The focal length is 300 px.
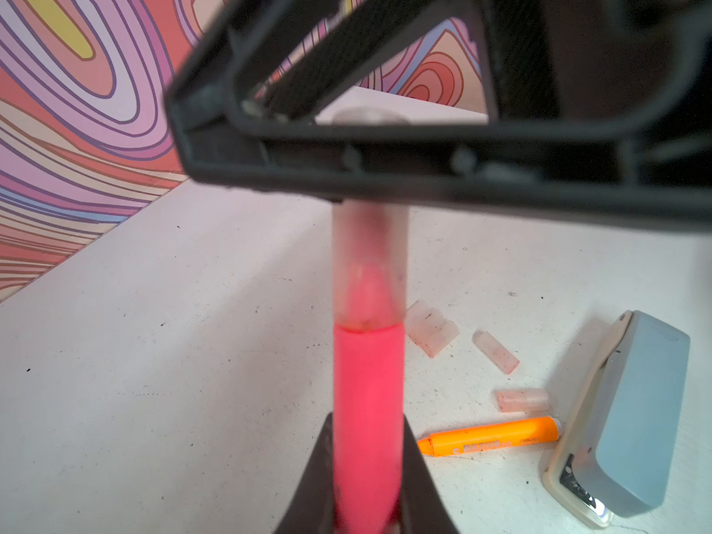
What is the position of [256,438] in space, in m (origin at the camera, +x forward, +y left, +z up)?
(0.257, 0.083, -0.136)

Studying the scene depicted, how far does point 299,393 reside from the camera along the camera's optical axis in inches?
10.83

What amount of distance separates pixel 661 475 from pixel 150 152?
66.4 cm

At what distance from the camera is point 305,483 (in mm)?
71

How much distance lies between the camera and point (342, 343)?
0.06 meters

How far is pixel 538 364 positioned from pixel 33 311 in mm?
575

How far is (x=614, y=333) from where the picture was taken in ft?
0.82

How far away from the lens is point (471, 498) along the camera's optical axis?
0.704 ft

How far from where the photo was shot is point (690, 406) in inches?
8.89

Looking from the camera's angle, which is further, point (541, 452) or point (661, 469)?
point (541, 452)

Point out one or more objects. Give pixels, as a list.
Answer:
- translucent pen cap (369, 268)
- neon pink pen (367, 393)

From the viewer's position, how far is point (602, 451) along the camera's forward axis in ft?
0.55

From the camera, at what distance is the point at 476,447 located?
224mm

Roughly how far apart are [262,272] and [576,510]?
0.34 metres

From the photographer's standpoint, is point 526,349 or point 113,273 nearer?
point 526,349

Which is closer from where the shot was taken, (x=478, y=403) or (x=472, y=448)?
(x=472, y=448)

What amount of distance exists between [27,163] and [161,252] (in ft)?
0.64

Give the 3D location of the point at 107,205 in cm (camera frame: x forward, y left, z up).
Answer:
(47.8, 38.9, 9.1)
